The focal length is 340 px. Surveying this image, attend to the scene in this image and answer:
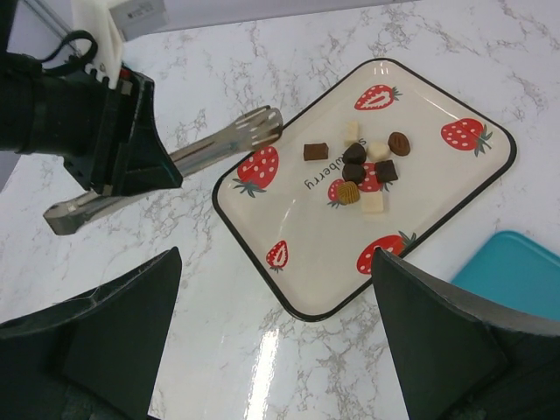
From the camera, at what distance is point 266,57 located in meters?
0.631

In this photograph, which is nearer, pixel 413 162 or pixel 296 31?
pixel 413 162

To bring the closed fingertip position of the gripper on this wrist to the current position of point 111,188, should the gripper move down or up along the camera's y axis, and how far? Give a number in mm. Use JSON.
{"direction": "up", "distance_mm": 38}

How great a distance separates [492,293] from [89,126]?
41.6 centimetres

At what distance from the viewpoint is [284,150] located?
0.528 metres

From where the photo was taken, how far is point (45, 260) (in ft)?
1.943

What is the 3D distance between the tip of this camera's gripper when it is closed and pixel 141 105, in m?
0.178

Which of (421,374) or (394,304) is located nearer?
(421,374)

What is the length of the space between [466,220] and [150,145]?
362 millimetres

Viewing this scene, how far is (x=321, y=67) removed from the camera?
57.8 centimetres

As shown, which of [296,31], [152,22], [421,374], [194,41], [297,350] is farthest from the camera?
[194,41]

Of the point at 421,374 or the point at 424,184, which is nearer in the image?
the point at 421,374

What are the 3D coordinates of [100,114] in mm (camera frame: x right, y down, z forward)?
(-128, -69, 243)

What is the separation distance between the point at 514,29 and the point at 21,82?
0.610 meters

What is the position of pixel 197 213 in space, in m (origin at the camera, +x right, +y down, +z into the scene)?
(-0.127, 0.003, 0.534)

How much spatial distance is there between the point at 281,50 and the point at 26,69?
1.629 feet

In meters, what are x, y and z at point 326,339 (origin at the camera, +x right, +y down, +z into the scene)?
(0.057, 0.152, 0.404)

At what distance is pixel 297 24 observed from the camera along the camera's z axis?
641 mm

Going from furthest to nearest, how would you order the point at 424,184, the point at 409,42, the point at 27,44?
the point at 27,44, the point at 409,42, the point at 424,184

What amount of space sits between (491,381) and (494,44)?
22.93 inches

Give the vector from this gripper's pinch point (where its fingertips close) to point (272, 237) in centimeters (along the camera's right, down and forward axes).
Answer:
(-0.6, 1.6, 32.6)

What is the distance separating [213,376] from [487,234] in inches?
14.70

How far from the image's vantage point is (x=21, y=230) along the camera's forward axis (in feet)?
2.109

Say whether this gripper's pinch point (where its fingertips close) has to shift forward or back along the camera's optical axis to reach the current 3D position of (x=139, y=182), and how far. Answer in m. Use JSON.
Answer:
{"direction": "forward", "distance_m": 0.144}

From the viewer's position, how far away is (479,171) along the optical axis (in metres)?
0.424

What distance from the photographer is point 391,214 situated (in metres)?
0.437

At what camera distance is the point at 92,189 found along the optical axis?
26.2 centimetres
